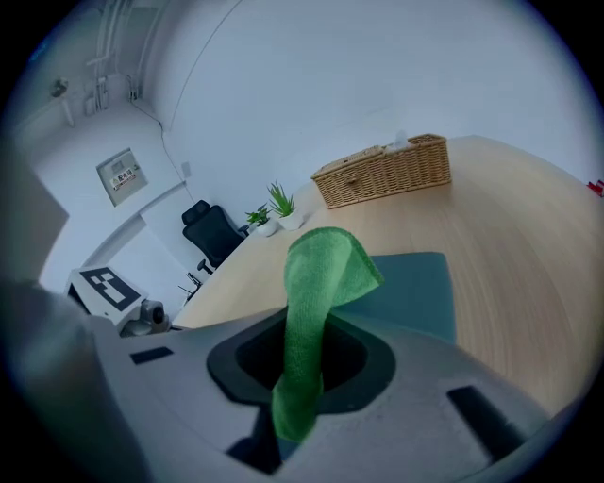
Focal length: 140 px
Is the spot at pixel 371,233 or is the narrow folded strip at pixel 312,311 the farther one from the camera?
The spot at pixel 371,233 is deeper.
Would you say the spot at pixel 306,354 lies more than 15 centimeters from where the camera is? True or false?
false
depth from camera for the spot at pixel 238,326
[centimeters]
Close to 6.4 centimeters.
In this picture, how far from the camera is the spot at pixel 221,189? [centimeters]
I'd say 135.3 centimeters.
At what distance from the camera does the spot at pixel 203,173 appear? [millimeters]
Somewhere near 1317 millimeters.
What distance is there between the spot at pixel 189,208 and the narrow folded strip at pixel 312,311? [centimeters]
It's about 209.1 centimeters.
